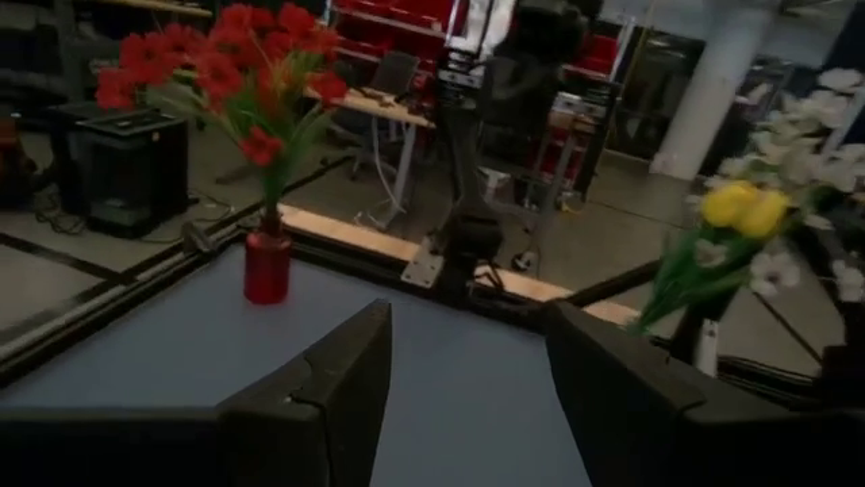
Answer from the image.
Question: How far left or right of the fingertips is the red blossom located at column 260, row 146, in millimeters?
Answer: 171 mm left

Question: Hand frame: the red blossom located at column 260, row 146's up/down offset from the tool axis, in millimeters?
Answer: 6 mm up

